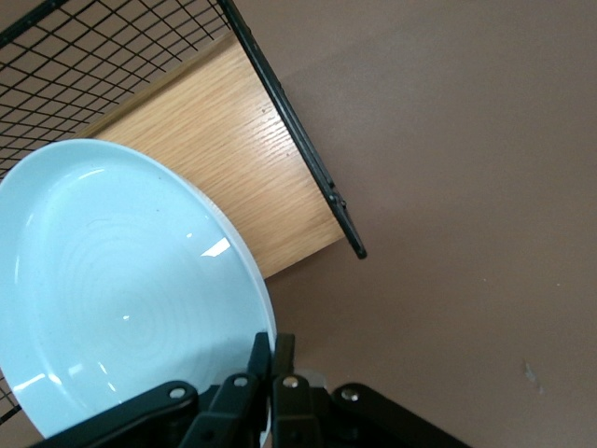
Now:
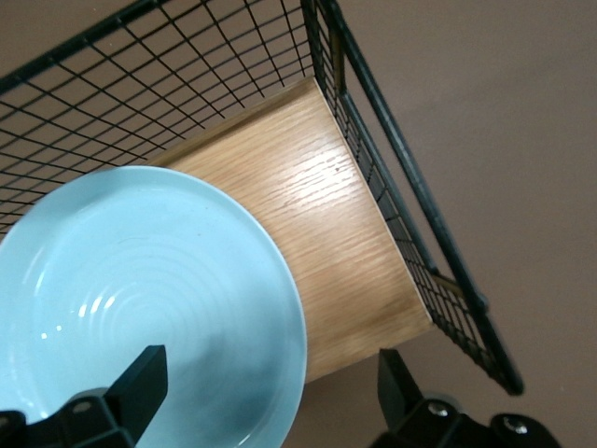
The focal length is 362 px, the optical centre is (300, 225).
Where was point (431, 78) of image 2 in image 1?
[365, 13]
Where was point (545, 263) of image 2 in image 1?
[468, 179]
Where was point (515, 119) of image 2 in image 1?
[442, 49]
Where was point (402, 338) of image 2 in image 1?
[326, 243]
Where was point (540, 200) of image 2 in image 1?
[464, 123]
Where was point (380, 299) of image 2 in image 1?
[305, 214]
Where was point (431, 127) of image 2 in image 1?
[367, 61]
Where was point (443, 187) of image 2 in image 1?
[380, 117]
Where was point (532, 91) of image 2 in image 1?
[457, 20]
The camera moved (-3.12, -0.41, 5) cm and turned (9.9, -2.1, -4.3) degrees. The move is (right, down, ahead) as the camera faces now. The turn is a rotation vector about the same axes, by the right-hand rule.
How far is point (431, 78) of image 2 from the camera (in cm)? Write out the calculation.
In image 1: (365, 13)
Lens distortion: small
Corrected for the turn = (365, 13) rotated by (-9.9, 2.1, 4.3) degrees = (386, 94)
Disparity in x = 386 - 431 = -45 px
Pixels from centre = 386 - 300 = 86 px
Depth = (focal length * move right - pixels from centre * move ahead) / disparity = (362 * (-3.12) - 86 * 5) / (-45) = (-1129.44 - 430) / (-45) = -1559.44 / (-45) = 34.7 cm
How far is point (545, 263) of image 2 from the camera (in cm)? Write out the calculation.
In image 1: (468, 179)
Lens distortion: small
Corrected for the turn = (468, 179) rotated by (-9.9, 2.1, 4.3) degrees = (484, 255)
Disparity in x = 484 - 545 = -61 px
Pixels from centre = 484 - 300 = 184 px
Depth = (focal length * move right - pixels from centre * move ahead) / disparity = (362 * (-3.12) - 184 * 5) / (-61) = (-1129.44 - 920) / (-61) = -2049.44 / (-61) = 33.6 cm
